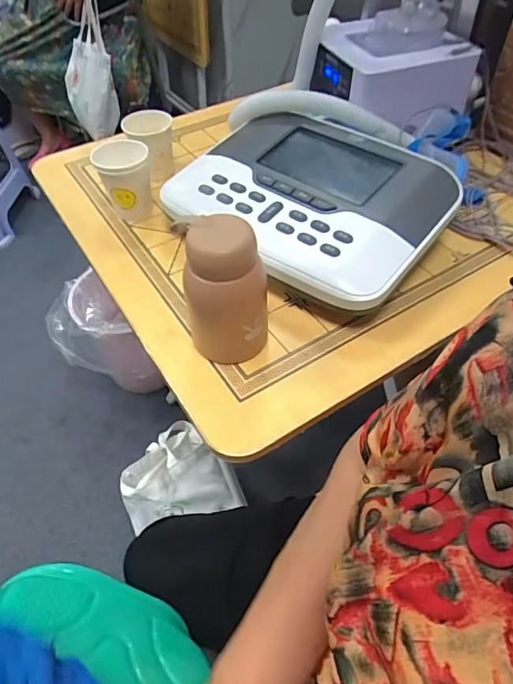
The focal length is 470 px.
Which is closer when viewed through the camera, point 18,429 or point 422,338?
point 422,338

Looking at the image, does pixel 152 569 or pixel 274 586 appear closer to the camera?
pixel 274 586

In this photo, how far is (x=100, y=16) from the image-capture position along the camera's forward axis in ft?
4.545

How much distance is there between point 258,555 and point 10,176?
1.538m

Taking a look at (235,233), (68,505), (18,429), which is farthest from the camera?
(18,429)

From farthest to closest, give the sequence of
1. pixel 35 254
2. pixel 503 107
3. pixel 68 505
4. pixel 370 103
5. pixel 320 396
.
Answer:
pixel 35 254
pixel 68 505
pixel 503 107
pixel 370 103
pixel 320 396

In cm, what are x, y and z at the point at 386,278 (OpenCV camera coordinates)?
(12.7, -6.2, 46.1)

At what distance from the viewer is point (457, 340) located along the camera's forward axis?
11.98 inches

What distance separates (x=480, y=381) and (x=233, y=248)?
213 mm

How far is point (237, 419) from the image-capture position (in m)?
0.428

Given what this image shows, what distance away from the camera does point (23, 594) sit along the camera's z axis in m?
0.442

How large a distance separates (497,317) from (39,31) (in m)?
1.674

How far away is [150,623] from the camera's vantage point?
1.590 ft

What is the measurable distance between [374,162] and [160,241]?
27.2cm

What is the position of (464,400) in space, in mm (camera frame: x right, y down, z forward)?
(109, 31, 247)

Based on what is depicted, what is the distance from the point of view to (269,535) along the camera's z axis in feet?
1.938

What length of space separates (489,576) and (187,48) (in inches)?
75.96

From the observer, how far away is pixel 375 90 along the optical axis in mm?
572

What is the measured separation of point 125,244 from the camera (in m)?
0.585

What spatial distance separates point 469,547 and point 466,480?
1.34 inches

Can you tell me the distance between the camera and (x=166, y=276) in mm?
551

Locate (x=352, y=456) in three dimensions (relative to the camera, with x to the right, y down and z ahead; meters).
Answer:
(0.081, 0.097, 0.399)

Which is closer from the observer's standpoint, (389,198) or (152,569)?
(389,198)
